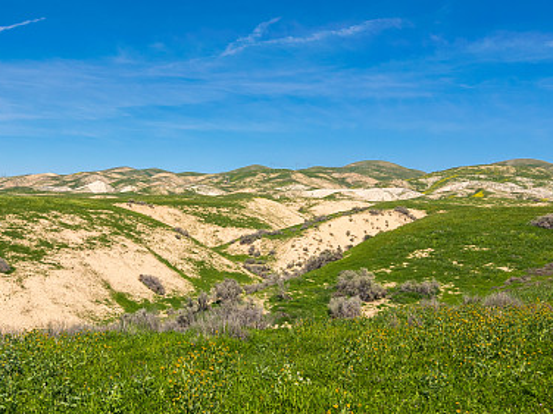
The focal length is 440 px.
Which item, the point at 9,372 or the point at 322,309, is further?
the point at 322,309

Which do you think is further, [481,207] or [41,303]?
[481,207]

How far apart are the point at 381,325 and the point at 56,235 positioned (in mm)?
33622

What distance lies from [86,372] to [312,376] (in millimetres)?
5680

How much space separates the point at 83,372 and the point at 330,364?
20.7 ft

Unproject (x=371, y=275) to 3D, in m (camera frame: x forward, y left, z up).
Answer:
(32.46, -6.19, -4.72)

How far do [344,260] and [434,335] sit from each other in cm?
2731

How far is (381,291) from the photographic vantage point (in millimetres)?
28930

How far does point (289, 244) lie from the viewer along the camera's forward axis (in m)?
55.5

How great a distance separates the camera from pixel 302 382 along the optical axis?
35.8 ft

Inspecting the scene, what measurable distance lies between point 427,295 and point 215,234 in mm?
42987

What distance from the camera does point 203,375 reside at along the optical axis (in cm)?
1087

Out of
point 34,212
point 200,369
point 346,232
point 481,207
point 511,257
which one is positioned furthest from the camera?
point 481,207

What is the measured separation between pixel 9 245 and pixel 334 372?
32.9m

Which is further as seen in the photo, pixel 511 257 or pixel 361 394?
pixel 511 257

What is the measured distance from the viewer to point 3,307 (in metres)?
25.6

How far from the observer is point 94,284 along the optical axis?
3235 centimetres

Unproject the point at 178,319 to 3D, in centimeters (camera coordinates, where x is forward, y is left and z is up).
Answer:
(2158, 495, -551)

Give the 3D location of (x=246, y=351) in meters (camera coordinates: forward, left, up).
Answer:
(13.63, 1.04, -4.35)

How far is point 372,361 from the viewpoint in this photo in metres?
12.3

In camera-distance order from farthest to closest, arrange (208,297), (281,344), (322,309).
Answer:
(208,297)
(322,309)
(281,344)

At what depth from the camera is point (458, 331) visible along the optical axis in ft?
47.4

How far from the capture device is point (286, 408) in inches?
386
